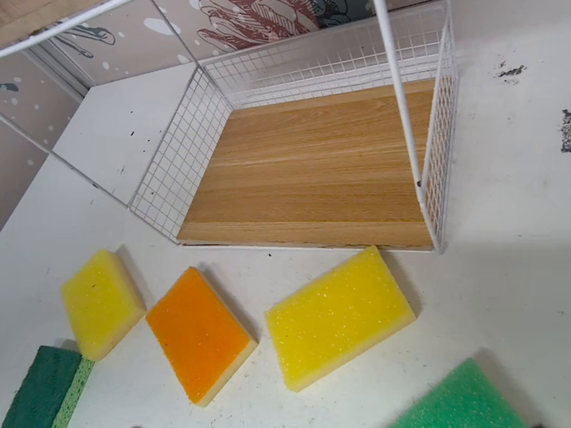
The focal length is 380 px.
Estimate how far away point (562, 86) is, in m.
0.354
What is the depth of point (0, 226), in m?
0.681
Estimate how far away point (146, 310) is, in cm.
41.8
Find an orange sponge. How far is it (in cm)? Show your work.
Pixel: (207, 342)
Edges: (168, 360), (229, 311)
Span in the image = sqrt((229 - 168)**2 + (360 - 311)**2) = 78 px
Actual span ~ 7.0 cm
Depth = focal length * actual span / span in the image = 380 * 7.0 / 78 = 34.1 cm
